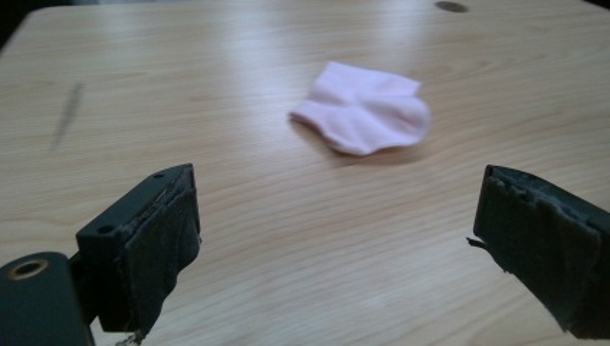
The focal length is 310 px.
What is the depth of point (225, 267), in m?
0.15
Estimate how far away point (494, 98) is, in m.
0.28
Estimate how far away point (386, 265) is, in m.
0.16
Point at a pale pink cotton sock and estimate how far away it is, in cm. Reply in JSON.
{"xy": [363, 107], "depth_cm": 22.8}
